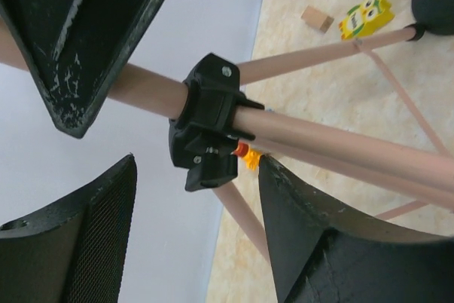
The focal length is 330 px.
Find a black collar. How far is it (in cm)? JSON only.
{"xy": [208, 118], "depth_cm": 14.0}
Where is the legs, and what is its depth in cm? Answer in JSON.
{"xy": [326, 54], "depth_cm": 23.7}
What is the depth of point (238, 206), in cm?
19.3
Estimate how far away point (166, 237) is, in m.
0.630
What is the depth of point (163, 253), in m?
0.621
